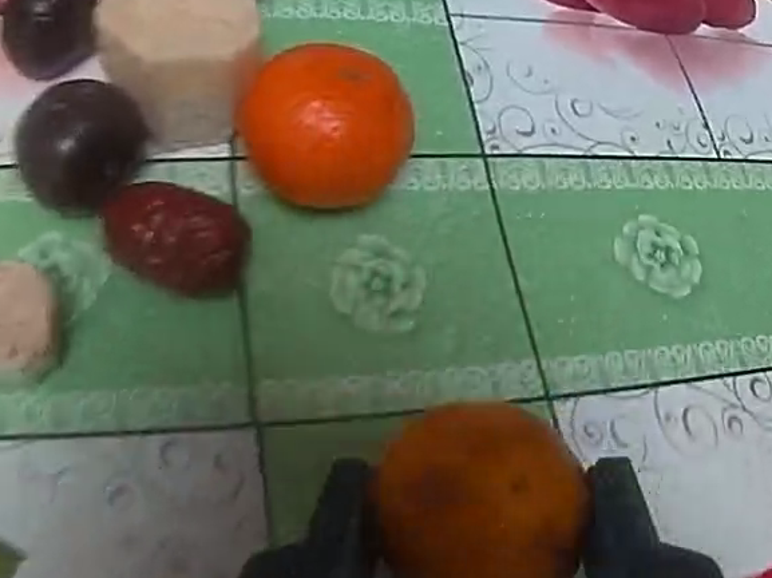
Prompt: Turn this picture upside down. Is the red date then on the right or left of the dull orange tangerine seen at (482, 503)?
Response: Right.

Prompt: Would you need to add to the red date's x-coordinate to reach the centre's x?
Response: Yes.

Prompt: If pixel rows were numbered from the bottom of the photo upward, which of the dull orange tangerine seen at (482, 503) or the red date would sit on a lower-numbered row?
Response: The dull orange tangerine.

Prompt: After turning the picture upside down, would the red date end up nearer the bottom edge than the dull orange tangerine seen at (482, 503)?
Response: Yes.

